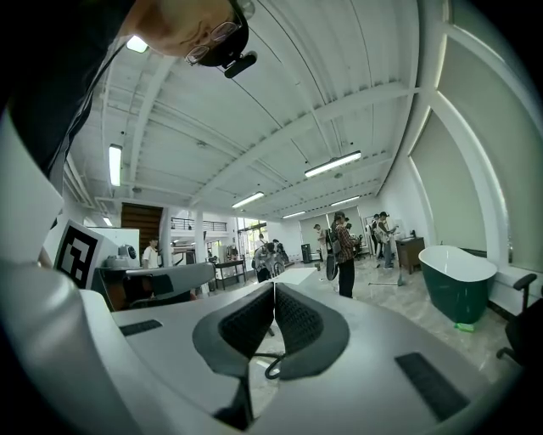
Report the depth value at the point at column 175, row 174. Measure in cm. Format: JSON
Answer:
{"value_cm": 232.2}
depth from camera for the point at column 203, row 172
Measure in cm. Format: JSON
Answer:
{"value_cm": 249.4}
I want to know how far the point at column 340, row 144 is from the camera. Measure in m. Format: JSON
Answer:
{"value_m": 2.217}
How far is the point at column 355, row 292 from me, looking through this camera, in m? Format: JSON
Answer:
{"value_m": 2.168}
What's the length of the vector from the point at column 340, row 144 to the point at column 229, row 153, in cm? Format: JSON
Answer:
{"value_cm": 219.3}
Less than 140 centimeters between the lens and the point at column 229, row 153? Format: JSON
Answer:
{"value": false}
